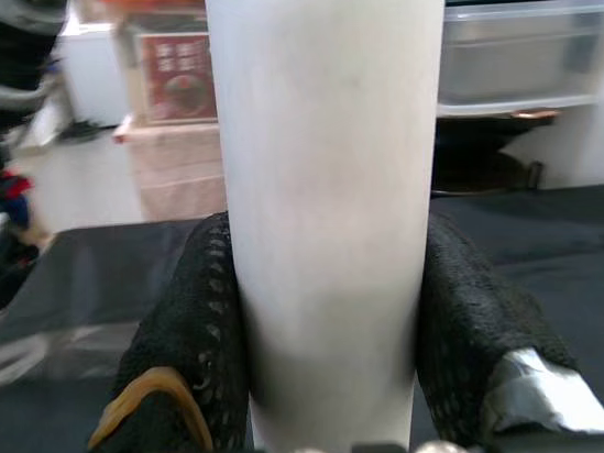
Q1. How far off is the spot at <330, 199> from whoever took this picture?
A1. about 6.0 centimeters

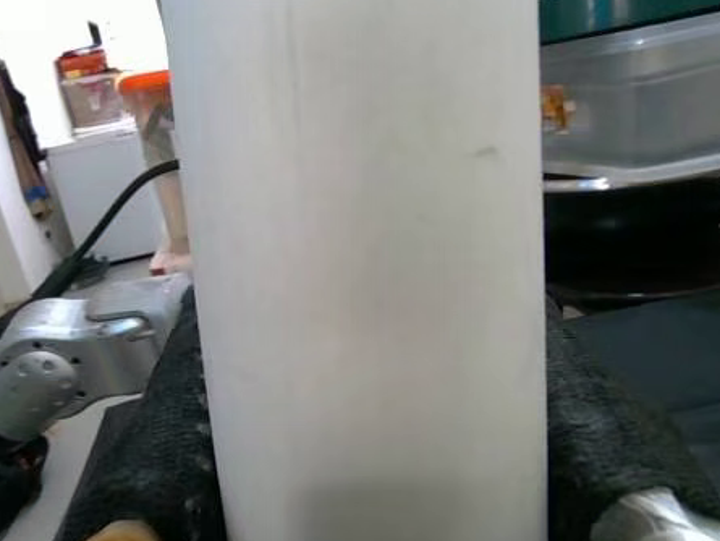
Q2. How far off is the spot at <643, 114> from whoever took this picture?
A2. about 66.0 centimeters

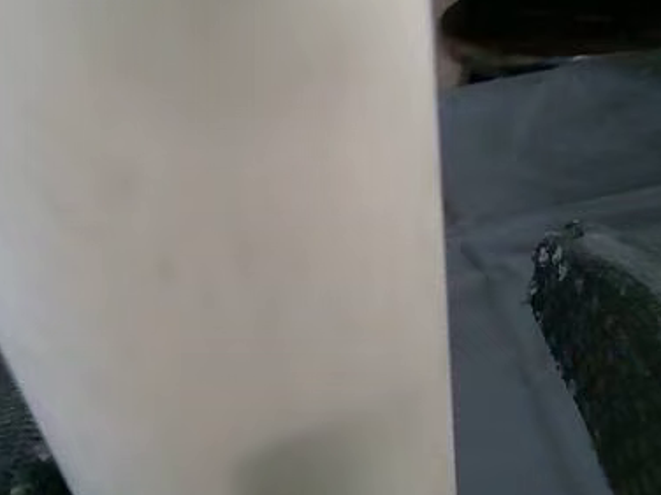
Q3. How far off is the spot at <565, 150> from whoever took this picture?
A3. about 44.1 centimeters

